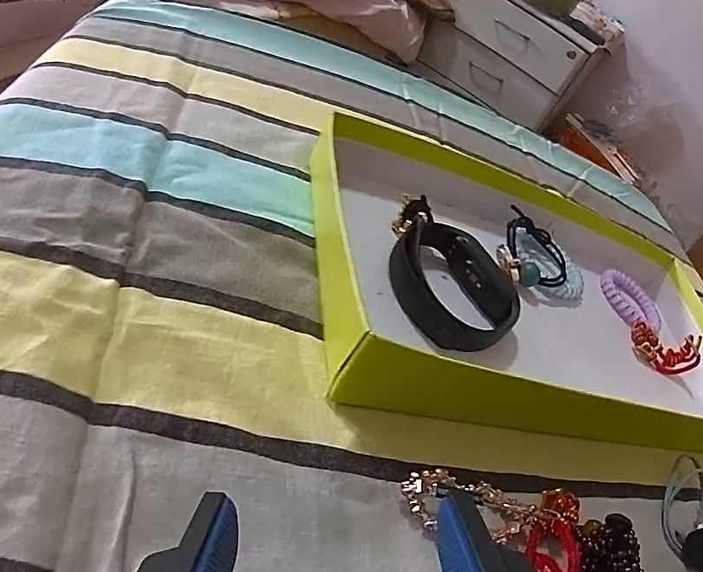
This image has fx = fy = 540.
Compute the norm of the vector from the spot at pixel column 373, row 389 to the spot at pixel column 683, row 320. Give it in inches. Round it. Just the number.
11
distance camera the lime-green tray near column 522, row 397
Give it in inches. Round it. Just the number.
7
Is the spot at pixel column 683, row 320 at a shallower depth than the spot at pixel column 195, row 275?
no
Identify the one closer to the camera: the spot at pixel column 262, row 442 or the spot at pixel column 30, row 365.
spot at pixel column 30, row 365
